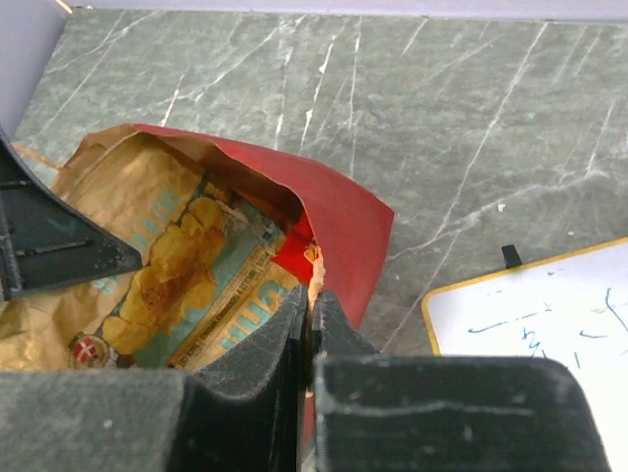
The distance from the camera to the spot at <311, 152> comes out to 0.576 m.
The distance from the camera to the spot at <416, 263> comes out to 0.496 m.
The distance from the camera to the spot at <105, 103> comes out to 0.705 m.
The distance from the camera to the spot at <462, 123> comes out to 0.530 m.
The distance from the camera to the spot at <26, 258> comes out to 0.254 m.
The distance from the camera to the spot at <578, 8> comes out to 0.518 m.
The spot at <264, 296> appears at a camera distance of 0.376 m.
